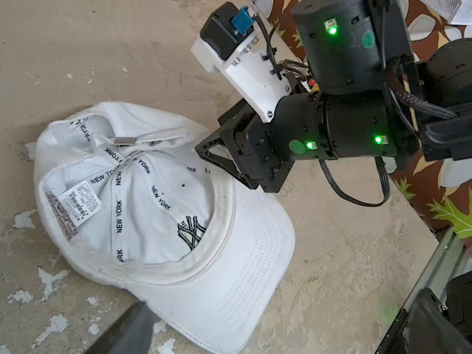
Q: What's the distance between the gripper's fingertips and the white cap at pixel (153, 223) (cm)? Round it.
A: 29 cm
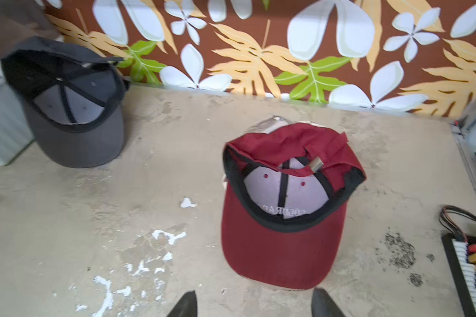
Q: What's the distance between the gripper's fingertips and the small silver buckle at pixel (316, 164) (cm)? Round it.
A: 27 cm
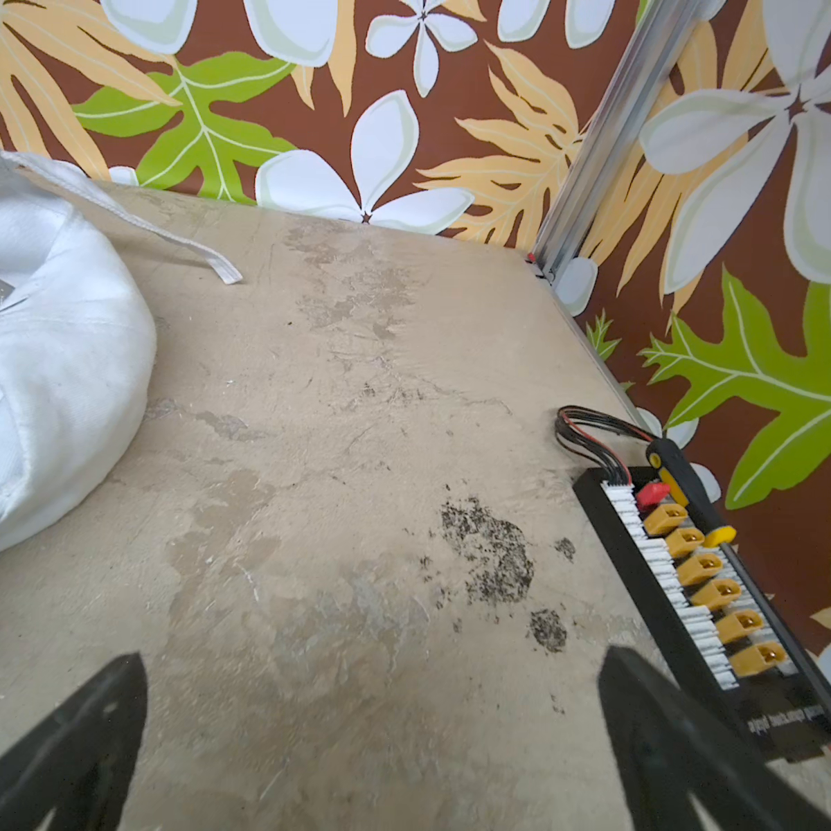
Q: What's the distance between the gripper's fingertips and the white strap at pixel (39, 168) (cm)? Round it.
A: 27 cm
